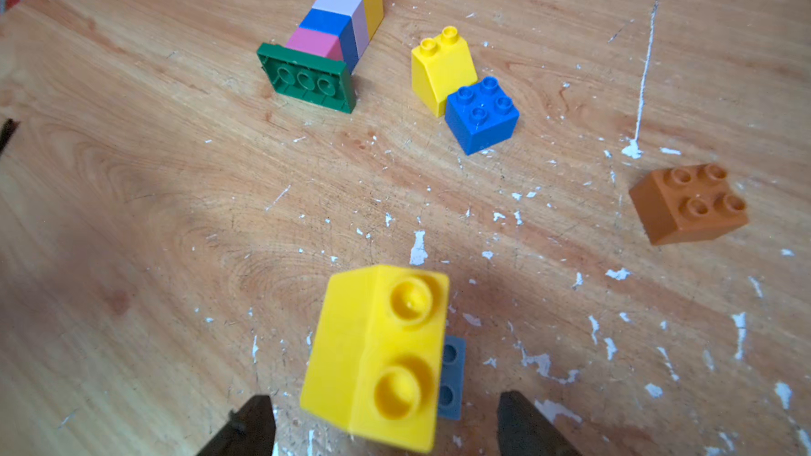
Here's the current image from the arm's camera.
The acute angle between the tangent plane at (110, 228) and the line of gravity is 90°.
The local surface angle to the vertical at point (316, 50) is 87°.
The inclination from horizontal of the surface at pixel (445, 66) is 40°.
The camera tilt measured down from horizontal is 64°.
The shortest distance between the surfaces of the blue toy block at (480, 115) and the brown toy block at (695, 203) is 3 in.
